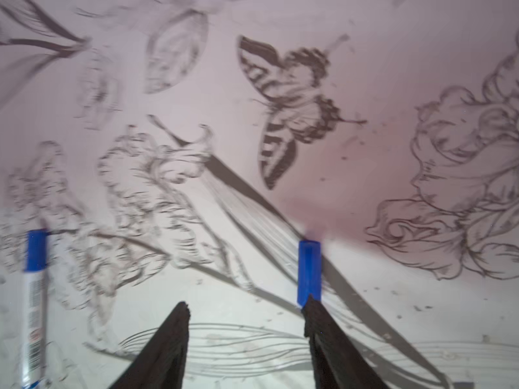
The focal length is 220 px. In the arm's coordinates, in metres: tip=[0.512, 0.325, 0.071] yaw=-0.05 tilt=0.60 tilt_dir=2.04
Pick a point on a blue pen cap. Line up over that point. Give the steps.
Blue pen cap: at (309, 269)
Where the gripper would land: (269, 274)
Gap right in the picture ≈ 0.026 m
Gap up in the picture ≈ 0.007 m
Picture right, in the arm's axes = (cos(yaw), sin(yaw)) = (cos(-0.05), sin(-0.05)) = (0.999, -0.050)
Picture up, in the arm's axes = (-sin(yaw), cos(yaw)) = (0.050, 0.999)
Move = gap right × picture right + gap up × picture up = 0.026 × (0.999, -0.050) + 0.007 × (0.050, 0.999) = (0.026, 0.006) m
New position = tip + move = (0.512, 0.325) + (0.026, 0.006) = (0.538, 0.331) m
Distance to move = √(0.026² + 0.006²) = 0.027 m
Lined up already (within 0.02 m)? 0.027 ≥ 0.02, so no
